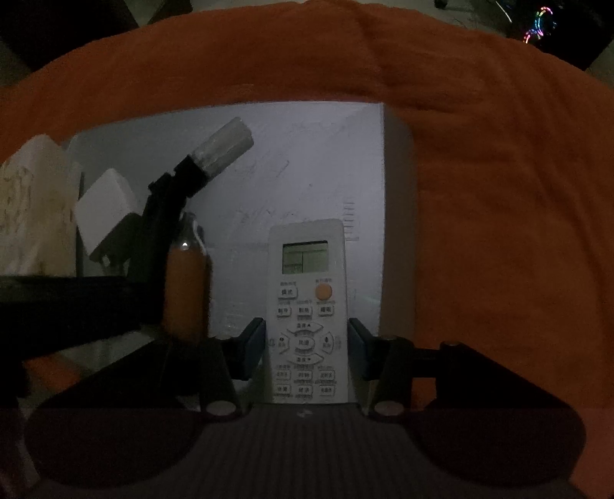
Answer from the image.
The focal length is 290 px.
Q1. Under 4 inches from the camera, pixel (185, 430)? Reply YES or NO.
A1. YES

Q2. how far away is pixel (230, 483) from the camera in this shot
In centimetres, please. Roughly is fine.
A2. ~3 centimetres

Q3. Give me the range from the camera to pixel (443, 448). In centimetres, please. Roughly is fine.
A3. ~4 centimetres

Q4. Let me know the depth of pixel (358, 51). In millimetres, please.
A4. ~223 millimetres

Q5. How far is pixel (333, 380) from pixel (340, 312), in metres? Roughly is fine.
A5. ~0.03 metres

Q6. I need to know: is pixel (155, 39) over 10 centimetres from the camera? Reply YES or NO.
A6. YES

